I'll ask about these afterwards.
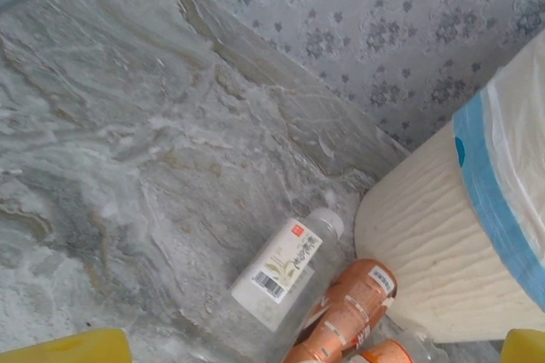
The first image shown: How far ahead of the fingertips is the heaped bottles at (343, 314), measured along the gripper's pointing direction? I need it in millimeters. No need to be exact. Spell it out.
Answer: one hundred eighty-eight millimetres
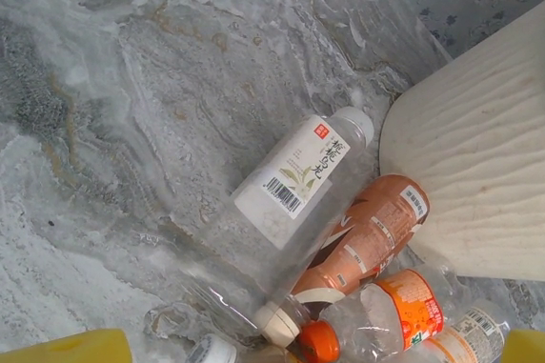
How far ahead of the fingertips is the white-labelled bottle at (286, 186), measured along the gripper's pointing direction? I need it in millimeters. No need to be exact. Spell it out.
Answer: one hundred sixty-two millimetres
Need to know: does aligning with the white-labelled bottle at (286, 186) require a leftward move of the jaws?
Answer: yep
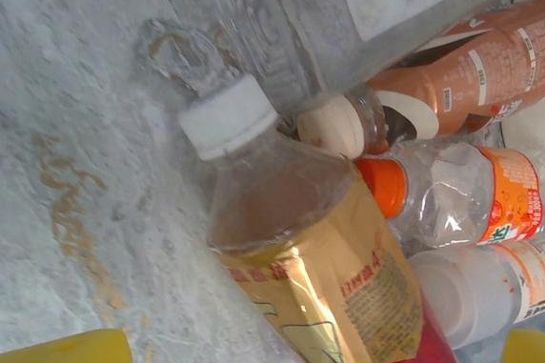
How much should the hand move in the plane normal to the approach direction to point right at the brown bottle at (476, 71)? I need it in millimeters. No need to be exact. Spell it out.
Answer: right by seventy-five millimetres / up by fifty-five millimetres
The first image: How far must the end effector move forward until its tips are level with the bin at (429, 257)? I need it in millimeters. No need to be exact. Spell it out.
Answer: two hundred twenty-two millimetres
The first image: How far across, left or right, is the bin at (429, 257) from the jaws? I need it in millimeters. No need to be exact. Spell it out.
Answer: right by one hundred five millimetres
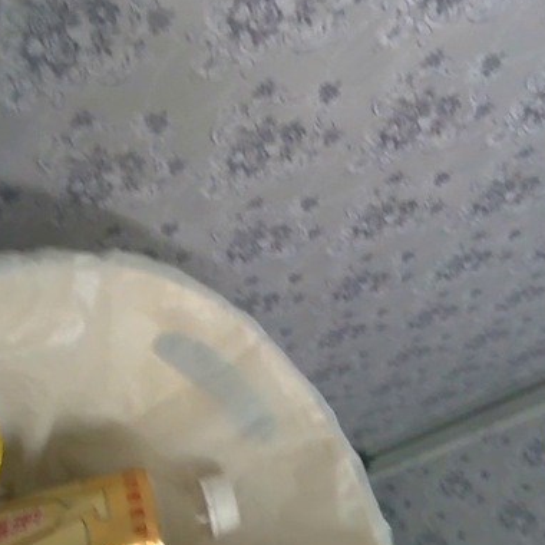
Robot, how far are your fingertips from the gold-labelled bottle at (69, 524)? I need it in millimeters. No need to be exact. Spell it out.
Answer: two hundred fifty-four millimetres
